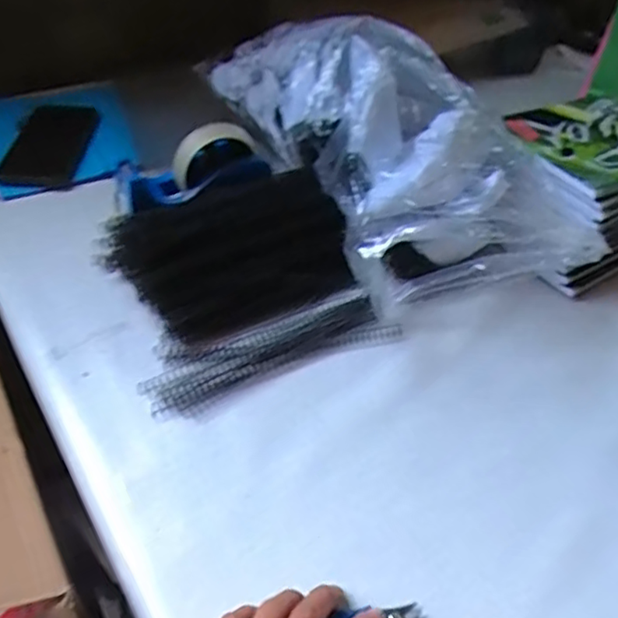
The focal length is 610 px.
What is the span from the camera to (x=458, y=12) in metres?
0.970

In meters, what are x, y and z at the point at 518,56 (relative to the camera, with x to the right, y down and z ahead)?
(0.344, -0.415, 1.008)

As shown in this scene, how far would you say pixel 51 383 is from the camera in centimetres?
50.6

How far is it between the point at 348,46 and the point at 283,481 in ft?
1.403

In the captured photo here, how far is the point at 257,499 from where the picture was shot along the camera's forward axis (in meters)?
0.446

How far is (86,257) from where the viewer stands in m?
0.601

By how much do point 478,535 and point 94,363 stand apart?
0.338 metres

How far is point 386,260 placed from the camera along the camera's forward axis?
623 mm

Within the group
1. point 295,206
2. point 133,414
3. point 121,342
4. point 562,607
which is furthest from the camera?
point 295,206

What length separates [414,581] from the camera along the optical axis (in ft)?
1.345

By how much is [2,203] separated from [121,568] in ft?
1.445

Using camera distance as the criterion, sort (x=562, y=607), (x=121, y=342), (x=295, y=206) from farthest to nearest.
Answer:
(x=295, y=206) > (x=121, y=342) > (x=562, y=607)

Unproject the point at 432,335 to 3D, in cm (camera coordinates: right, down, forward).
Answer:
(11.6, 2.5, 57.7)

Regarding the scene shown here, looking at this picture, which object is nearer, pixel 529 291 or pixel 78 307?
pixel 78 307

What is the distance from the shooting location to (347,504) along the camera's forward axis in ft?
1.464

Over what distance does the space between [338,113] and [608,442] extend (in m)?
0.390

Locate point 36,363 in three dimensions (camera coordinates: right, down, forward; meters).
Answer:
(-0.233, 0.046, 0.521)

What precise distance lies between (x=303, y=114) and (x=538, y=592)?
0.484 metres

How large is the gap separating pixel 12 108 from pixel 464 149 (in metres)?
0.583

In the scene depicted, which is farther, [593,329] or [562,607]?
[593,329]

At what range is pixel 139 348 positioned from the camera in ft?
1.749

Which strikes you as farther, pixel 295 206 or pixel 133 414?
pixel 295 206

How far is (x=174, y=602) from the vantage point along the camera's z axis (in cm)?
39.3
